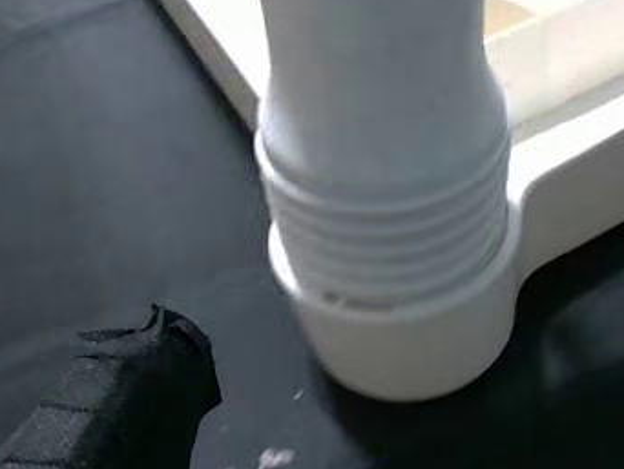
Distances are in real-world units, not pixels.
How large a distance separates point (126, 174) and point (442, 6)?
175 mm

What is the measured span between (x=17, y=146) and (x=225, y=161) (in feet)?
0.276

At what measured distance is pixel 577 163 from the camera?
0.150 metres

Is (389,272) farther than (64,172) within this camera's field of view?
No

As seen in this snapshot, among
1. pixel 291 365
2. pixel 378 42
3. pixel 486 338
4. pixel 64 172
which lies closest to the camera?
pixel 378 42

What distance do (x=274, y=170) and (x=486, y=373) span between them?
0.239 feet

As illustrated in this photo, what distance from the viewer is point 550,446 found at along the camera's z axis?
6.13 inches

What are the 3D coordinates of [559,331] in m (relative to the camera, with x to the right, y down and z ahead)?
(0.056, 0.022, 0.162)

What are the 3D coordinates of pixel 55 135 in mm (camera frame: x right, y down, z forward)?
(-91, -35, 280)

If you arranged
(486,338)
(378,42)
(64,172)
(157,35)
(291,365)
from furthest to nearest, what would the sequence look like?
(157,35), (64,172), (291,365), (486,338), (378,42)

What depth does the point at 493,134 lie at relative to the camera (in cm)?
11.5

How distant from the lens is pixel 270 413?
0.560ft

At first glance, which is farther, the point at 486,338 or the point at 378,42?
the point at 486,338

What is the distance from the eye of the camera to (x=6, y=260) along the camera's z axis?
23.5 cm

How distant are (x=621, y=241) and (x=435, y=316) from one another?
6.9cm

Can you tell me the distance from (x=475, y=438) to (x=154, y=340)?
0.090 metres

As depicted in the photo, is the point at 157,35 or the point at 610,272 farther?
the point at 157,35

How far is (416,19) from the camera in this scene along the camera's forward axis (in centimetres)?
9.7

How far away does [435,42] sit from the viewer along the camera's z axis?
0.328 ft

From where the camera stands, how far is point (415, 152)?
10.9 centimetres

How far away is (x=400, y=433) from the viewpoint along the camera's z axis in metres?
0.159

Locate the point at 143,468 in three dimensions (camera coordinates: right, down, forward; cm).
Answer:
(-1.8, 2.5, 7.9)

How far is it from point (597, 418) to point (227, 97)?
0.175 metres
